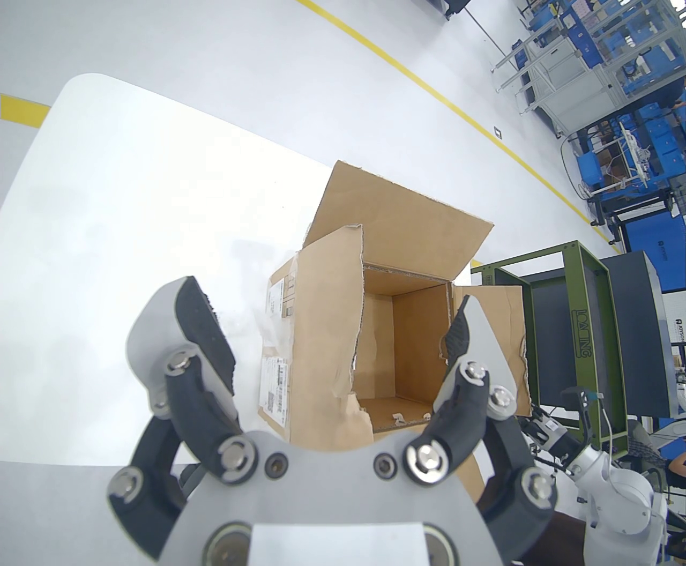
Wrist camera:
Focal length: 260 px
Operator: Work out how far pixel (534, 153) is from the camera's viewpoint. No need to be exact.
Robot: approximately 114 in
Operator: Camera-wise, pixel (545, 73) or pixel (502, 307), which is closer?
Robot: pixel (502, 307)
Operator: I want to know how far pixel (288, 313) is from the camera. No need to be exact.
Robot: approximately 13 in
Operator: What distance is there between pixel (455, 288) and pixel (534, 153)? No need to be exact.
Robot: approximately 142 in
Operator: please estimate depth for pixel (105, 98)
No need to be exact.
Robot: approximately 15 in
Operator: the depth at pixel (191, 339)? No need to be exact.
Robot: approximately 4 in
Operator: Can you estimate how far pixel (191, 339) is from pixel (545, 73)? No need to be exact.
Robot: approximately 180 in
